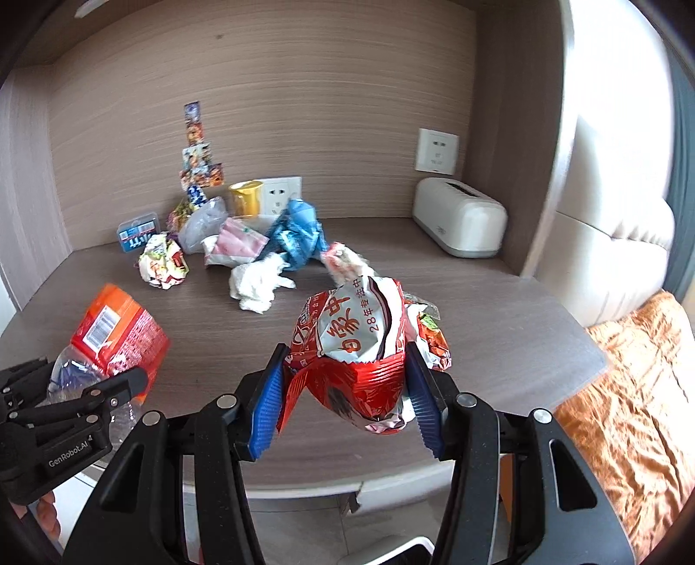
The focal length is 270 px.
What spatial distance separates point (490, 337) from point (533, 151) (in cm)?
28.8

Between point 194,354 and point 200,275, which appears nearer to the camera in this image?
point 194,354

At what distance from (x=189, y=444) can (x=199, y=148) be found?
1.540 feet

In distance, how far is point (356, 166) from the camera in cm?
44.8

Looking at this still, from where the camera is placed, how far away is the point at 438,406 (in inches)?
2.86

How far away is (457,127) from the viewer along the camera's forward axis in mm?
424

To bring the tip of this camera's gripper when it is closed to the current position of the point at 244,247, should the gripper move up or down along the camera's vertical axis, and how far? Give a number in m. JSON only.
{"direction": "up", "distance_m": 0.077}

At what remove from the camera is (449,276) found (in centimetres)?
35.2

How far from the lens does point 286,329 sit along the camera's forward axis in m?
0.257

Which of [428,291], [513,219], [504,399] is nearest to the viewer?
[504,399]

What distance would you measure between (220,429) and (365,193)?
1.562ft

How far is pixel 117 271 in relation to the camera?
12.68 inches

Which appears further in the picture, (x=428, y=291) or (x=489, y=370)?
(x=428, y=291)

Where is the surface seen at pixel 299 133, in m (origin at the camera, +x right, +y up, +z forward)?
(-0.080, 0.256, 0.395)

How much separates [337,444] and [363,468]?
0.087ft

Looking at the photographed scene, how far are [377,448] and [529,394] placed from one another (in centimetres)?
15.4

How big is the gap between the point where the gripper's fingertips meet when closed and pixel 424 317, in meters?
0.049

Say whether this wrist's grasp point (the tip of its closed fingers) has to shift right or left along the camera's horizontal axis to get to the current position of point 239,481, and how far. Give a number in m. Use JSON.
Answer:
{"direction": "left", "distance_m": 0.027}

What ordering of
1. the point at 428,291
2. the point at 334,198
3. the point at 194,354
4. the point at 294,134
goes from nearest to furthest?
the point at 194,354 < the point at 428,291 < the point at 294,134 < the point at 334,198

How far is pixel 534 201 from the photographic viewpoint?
31.4 cm

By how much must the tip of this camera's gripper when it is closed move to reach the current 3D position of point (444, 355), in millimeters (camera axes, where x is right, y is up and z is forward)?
(55, -3, 13)

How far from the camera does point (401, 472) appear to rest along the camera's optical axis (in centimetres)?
14.9

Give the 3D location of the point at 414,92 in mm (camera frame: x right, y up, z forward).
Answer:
(122, 346, 376)

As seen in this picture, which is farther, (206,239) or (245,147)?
(245,147)

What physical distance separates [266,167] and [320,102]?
14.8cm

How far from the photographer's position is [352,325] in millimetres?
101

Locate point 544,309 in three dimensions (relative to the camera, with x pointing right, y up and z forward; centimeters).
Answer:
(27.7, -3.4, 29.8)
